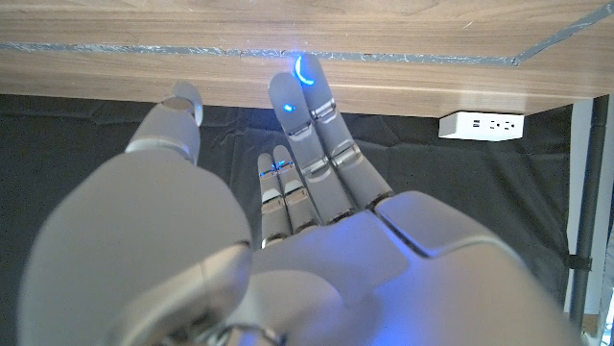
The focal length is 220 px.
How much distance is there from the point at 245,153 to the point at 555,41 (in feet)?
1.742

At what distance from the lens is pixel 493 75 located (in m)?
0.304

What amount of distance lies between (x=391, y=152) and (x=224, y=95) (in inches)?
16.23

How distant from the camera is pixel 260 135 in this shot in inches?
21.74

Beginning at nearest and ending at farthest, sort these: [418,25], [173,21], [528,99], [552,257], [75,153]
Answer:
[418,25], [173,21], [528,99], [552,257], [75,153]

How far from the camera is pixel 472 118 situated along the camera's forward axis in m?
0.456

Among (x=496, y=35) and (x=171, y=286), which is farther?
(x=496, y=35)

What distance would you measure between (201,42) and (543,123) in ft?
2.278

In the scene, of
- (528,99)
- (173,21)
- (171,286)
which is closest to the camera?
(171,286)

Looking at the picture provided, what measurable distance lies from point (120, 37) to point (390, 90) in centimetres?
40.8

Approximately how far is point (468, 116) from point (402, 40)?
323mm

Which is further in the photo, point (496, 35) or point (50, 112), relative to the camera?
point (50, 112)

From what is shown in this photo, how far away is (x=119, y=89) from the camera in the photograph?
483 millimetres

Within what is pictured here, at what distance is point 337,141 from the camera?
0.118m

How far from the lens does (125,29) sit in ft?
0.847

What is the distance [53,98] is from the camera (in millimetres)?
595

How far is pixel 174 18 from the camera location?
0.232 m

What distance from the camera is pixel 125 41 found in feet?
0.933

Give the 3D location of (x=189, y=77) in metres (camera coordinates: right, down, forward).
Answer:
(-0.203, -0.166, 0.385)

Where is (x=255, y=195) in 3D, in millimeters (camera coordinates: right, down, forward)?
(-118, 40, 542)

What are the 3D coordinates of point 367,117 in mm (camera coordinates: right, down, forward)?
(165, -140, 542)

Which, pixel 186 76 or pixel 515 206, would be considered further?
pixel 515 206

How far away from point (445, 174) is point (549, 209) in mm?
209
